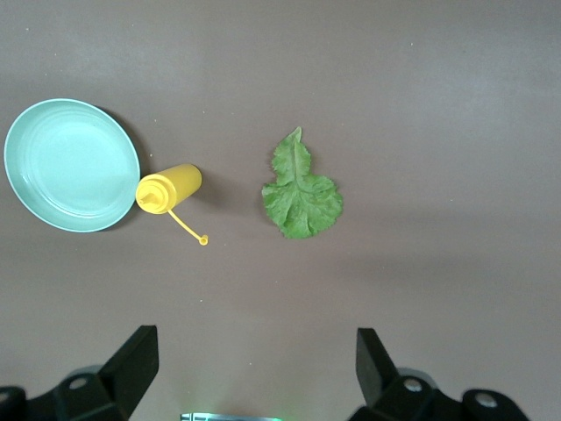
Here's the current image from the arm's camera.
From the camera's view, relative to the yellow squeeze bottle, the green lettuce leaf is on the right.
Gripper direction (vertical, image) to get away from the green lettuce leaf: down.
